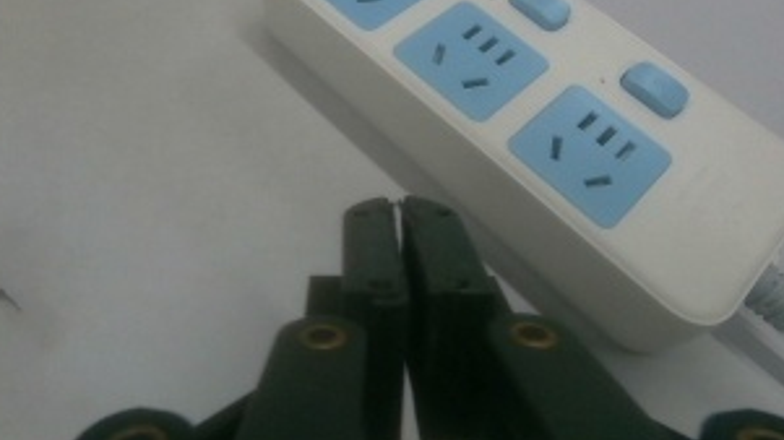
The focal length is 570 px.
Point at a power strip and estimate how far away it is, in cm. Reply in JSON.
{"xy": [639, 191], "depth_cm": 14.5}
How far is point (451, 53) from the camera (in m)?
0.16
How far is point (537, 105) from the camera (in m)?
0.16
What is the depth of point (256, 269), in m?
0.16
